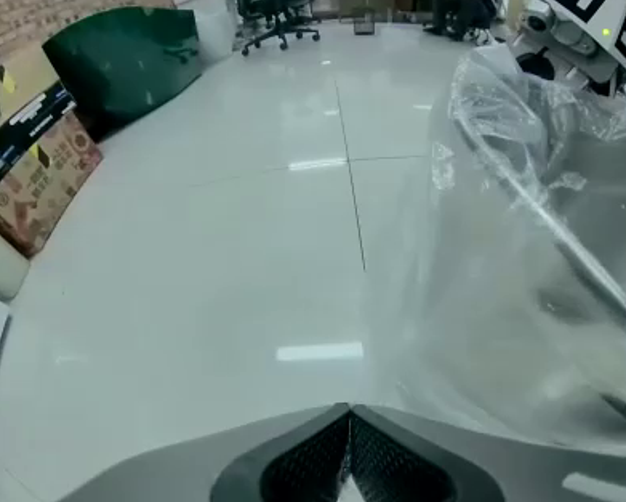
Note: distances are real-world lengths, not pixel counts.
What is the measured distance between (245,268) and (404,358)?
12.19 inches

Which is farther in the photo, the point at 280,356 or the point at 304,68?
the point at 304,68

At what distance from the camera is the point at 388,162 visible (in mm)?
566

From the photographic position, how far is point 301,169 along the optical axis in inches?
23.46

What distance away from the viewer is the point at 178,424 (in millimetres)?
291

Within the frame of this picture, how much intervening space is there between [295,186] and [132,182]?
63.9 cm

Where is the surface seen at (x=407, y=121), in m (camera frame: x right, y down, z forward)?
(0.281, -0.416, 0.694)

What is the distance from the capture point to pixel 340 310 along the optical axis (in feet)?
1.176

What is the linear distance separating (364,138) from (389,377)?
60.8 cm

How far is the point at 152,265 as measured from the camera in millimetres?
495

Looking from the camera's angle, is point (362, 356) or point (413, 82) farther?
point (413, 82)

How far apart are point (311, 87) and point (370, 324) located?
1052 mm

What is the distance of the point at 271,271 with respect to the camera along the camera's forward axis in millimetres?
425

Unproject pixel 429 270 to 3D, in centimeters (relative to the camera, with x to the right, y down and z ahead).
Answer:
(19.4, 2.8, 37.3)

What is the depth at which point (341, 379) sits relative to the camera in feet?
0.971

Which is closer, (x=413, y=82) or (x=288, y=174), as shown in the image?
(x=288, y=174)

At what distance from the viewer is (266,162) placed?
64.3 cm

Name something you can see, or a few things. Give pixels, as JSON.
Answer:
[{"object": "clear trash bag", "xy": [583, 207]}]
